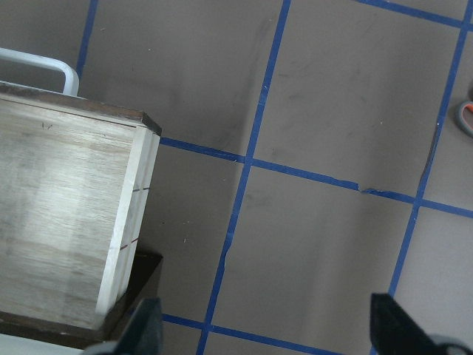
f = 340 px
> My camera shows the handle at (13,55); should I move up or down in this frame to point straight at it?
Up, in the camera frame.
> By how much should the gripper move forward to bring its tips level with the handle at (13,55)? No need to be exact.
Estimated 161 millimeters.
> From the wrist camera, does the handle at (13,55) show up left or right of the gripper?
That's left.
